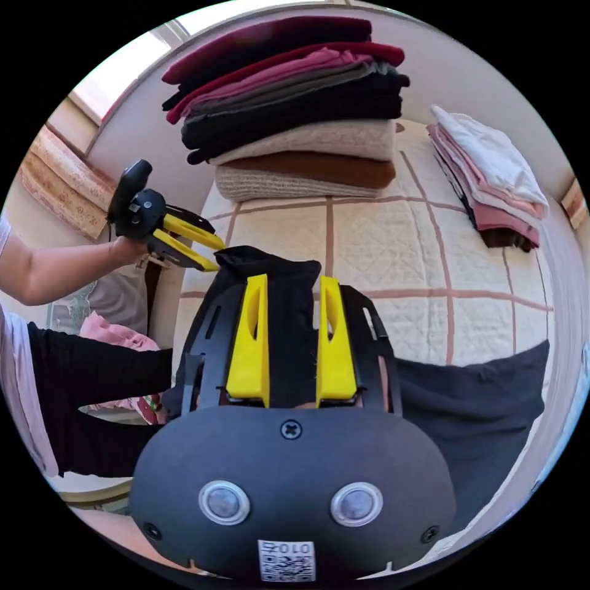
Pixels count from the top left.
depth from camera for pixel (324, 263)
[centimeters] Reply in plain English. 25.9 cm, roughly.
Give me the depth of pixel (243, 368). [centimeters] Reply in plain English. About 6.8 cm from the camera.
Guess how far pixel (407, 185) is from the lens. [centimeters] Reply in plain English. Roughly 25.3 cm.
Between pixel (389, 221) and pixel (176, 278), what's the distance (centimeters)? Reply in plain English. Just about 135.7 cm.
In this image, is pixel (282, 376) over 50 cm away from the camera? nope
